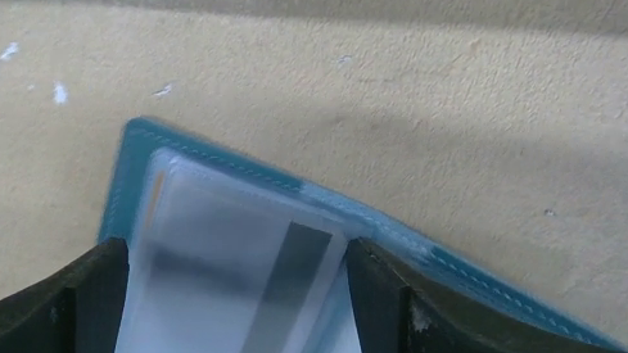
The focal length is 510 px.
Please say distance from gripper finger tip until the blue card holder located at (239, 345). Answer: 45mm
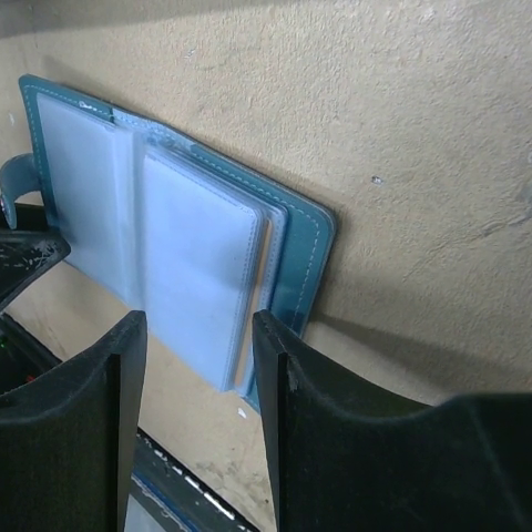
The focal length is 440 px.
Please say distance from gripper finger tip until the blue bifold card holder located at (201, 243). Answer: 27mm
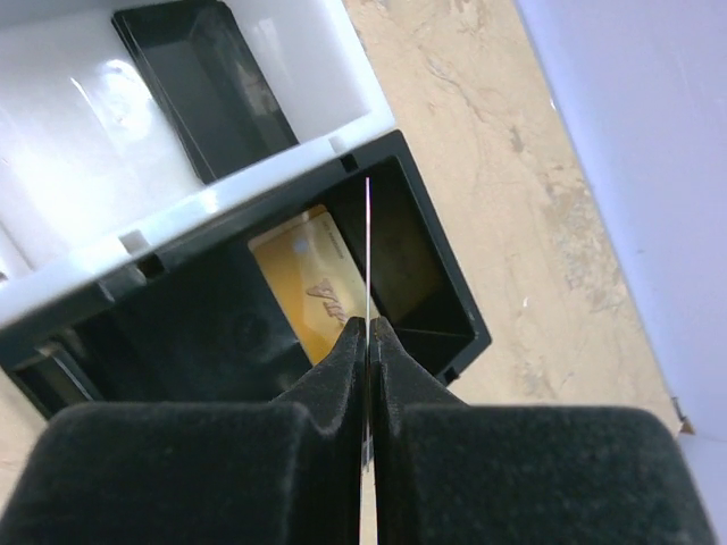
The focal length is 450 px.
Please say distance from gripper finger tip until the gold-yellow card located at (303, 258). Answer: 120mm
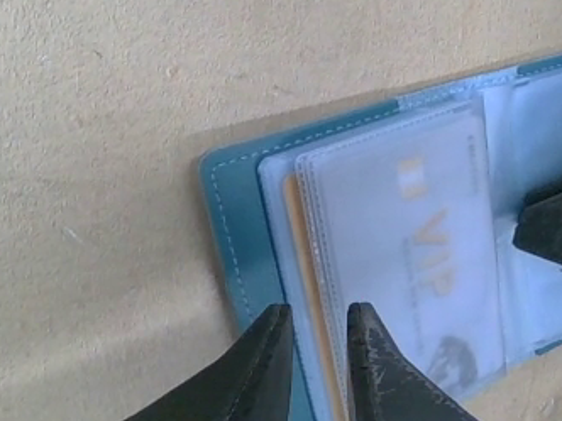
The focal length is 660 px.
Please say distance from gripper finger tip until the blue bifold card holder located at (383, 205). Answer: 44mm
